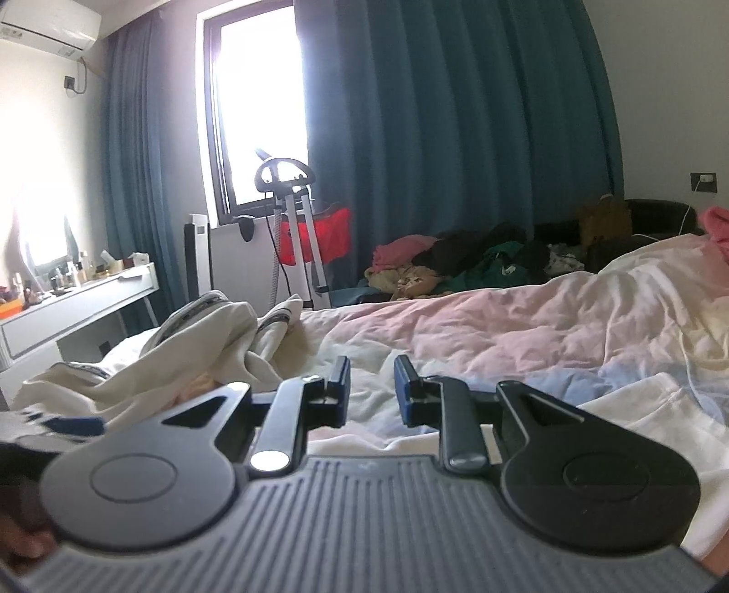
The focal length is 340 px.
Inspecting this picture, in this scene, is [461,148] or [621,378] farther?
[461,148]

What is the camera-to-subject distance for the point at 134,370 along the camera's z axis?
14.89 inches

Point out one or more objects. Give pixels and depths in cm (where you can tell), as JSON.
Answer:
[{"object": "white desk", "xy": [82, 306], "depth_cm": 111.8}, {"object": "window", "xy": [255, 101]}]

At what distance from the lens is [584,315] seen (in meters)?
0.506

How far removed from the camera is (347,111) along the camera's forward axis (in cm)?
153.8

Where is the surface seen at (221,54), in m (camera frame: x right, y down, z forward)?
(-0.971, -1.508, 1.655)

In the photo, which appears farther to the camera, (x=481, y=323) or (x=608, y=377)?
(x=481, y=323)

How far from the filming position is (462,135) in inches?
59.73

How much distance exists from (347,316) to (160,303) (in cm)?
166.6

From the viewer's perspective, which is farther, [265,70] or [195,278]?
[265,70]

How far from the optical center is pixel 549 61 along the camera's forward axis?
1324mm

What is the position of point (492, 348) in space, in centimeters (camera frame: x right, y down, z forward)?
(18.3, 9.1, 48.9)

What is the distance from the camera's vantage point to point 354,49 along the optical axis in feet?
4.791

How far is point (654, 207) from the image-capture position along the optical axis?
44.63 inches

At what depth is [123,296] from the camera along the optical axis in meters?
1.421

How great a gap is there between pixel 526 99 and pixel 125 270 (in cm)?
230.3

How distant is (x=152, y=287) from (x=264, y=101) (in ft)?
4.152

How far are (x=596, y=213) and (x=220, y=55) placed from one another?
7.693 ft
